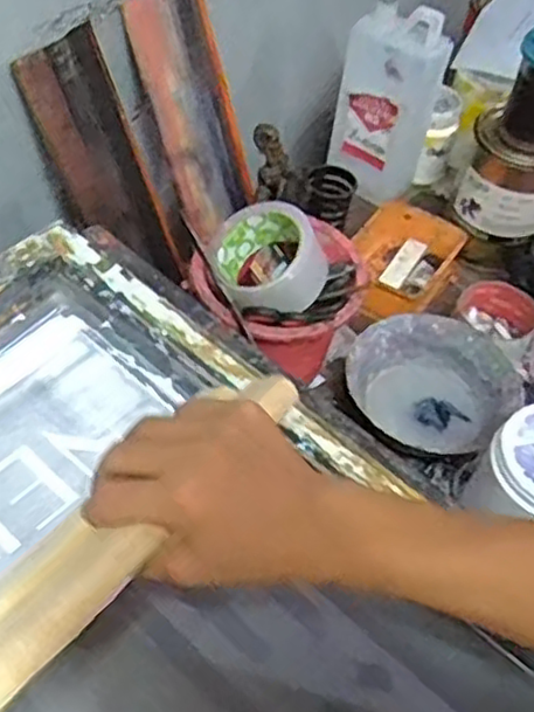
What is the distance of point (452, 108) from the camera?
0.94 metres

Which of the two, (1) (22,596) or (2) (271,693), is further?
(2) (271,693)

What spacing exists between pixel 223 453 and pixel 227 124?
525 millimetres

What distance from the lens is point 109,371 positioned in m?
0.57

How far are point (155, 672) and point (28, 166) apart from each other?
1.579 ft

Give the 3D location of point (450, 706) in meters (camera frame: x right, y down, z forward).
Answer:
(0.106, 0.203, 0.447)

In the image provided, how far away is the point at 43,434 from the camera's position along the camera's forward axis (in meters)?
0.53

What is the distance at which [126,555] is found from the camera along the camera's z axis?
1.198 feet

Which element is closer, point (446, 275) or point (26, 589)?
point (26, 589)

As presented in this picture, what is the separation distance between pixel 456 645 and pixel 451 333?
364 mm

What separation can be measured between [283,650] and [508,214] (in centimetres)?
56.4

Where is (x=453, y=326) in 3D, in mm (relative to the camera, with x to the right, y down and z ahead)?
(179, -27, 773)

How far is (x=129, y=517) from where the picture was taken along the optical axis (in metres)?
0.38

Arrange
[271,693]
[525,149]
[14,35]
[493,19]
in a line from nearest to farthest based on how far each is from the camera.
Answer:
[271,693] → [14,35] → [525,149] → [493,19]

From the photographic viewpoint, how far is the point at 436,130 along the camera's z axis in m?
0.94

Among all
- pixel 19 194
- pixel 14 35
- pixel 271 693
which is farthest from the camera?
pixel 19 194

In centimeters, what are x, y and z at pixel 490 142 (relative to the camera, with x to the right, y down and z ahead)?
(22.4, -21.4, 82.8)

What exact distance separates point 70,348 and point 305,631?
0.27 meters

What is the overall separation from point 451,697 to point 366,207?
64.5 centimetres

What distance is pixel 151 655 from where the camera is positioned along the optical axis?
0.44 metres

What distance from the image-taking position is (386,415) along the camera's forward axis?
2.456 feet

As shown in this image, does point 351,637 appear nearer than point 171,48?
Yes

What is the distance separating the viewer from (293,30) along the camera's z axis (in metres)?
0.94
